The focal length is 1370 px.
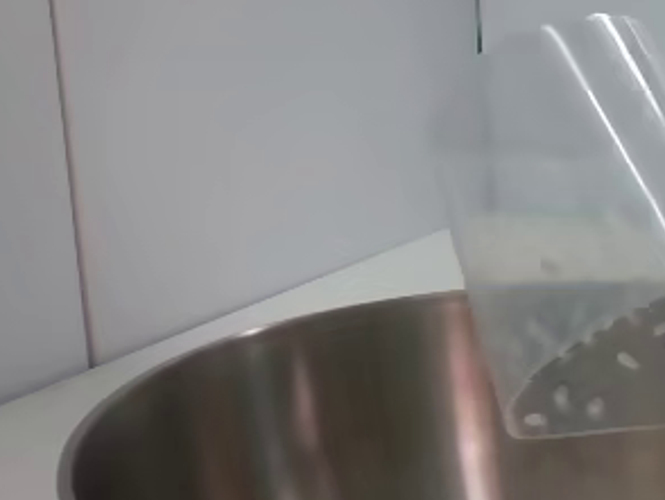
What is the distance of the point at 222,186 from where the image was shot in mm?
747

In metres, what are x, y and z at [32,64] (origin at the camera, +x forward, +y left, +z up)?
(0.631, 0.137, 0.085)

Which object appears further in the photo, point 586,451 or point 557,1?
point 557,1

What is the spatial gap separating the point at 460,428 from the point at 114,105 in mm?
331

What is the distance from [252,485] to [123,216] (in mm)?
337

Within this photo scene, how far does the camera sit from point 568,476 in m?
0.40

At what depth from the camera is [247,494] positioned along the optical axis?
36.5cm

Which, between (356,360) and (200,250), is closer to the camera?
(356,360)

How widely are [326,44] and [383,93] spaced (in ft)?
0.22

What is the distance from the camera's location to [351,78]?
0.84 metres

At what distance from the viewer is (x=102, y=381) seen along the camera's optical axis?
2.156 ft

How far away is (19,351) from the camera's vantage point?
0.64 metres

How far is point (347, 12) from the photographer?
83.0 centimetres

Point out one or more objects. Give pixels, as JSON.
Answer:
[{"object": "grain cup", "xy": [618, 238]}]

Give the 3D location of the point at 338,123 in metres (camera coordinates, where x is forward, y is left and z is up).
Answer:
(0.831, -0.003, 0.076)

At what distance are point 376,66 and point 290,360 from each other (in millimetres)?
496

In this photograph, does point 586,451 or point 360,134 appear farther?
point 360,134

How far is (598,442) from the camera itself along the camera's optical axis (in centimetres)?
40.1
